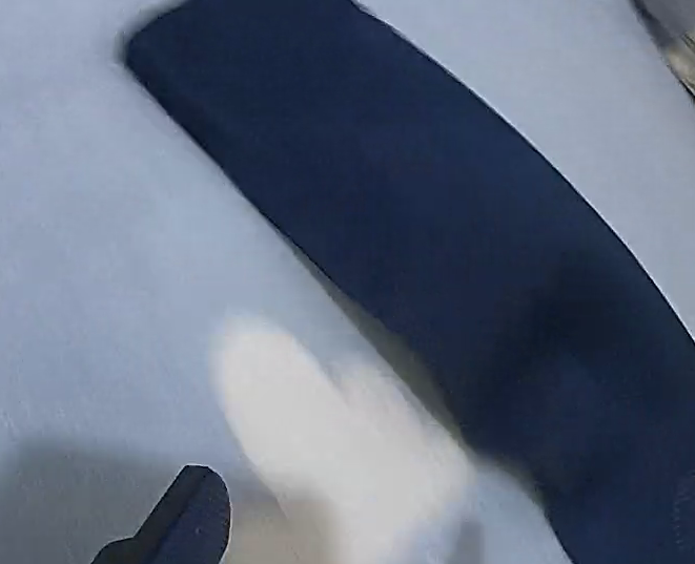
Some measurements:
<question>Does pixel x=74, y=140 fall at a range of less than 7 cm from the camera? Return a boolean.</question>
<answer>False</answer>
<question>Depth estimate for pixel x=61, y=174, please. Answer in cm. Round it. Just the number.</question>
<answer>17</answer>
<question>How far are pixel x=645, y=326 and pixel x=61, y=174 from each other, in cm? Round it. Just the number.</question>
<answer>22</answer>
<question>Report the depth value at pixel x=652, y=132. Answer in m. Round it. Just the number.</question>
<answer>0.43</answer>
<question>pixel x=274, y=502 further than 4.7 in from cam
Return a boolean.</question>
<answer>True</answer>
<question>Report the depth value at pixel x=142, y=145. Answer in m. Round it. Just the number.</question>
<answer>0.19</answer>
